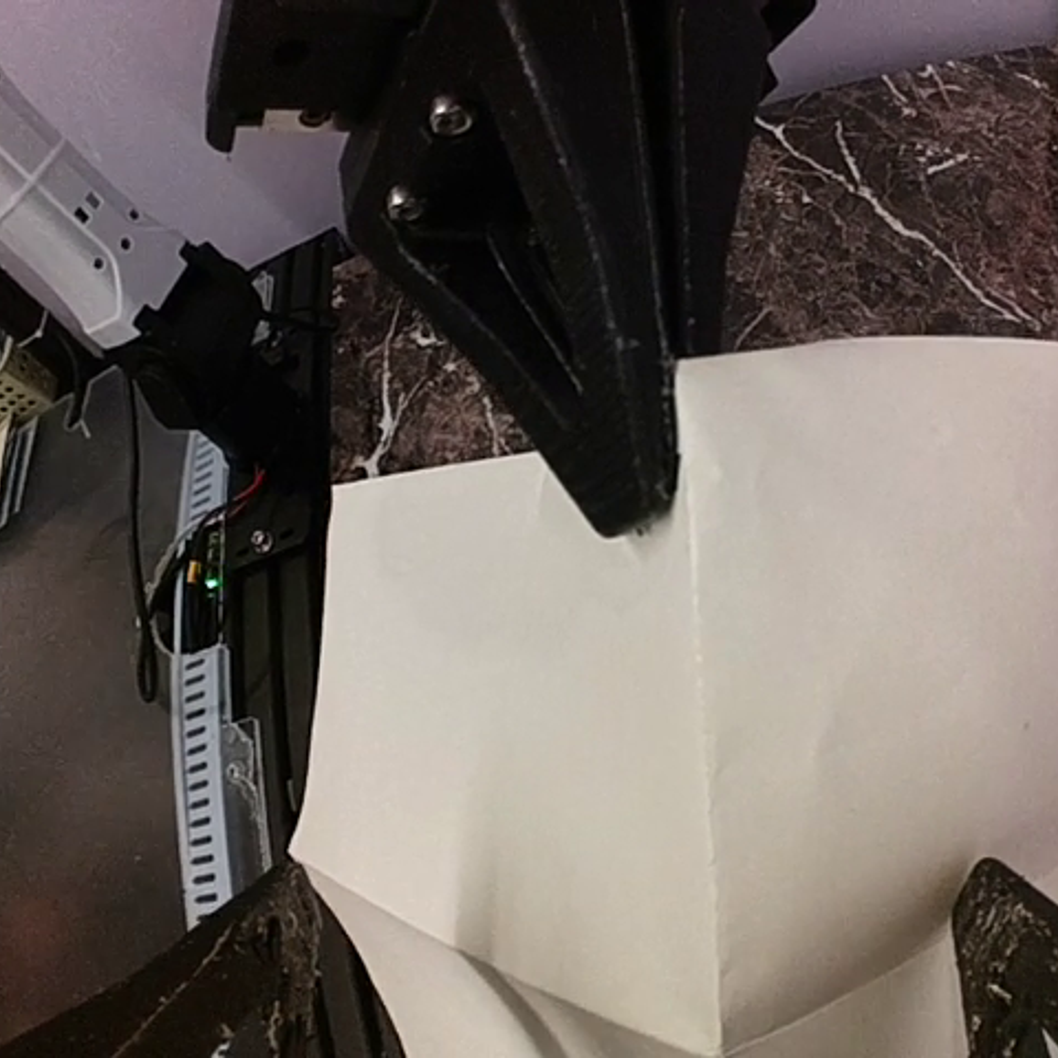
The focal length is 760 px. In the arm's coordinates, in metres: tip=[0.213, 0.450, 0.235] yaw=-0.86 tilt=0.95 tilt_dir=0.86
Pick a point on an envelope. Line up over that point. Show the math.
Envelope: pixel (662, 792)
Where the gripper would land: (636, 915)
Gap right in the picture ~ 0.005 m
Gap up in the picture ~ 0.015 m
Picture right, in the arm's axes = (cos(yaw), sin(yaw)) = (cos(-0.86), sin(-0.86)) = (0.652, -0.758)
Picture up, in the arm's axes = (-sin(yaw), cos(yaw)) = (0.758, 0.652)
Move = gap right * picture right + gap up * picture up = 0.005 * (0.652, -0.758) + 0.015 * (0.758, 0.652) = (0.015, 0.006) m
Target = tip + move = (0.213, 0.450) + (0.015, 0.006) = (0.228, 0.456) m
Length of the move = sqrt(0.015**2 + 0.006**2) = 0.016 m
Lined up before moving (within 0.02 m)? 0.016 < 0.02, so yes
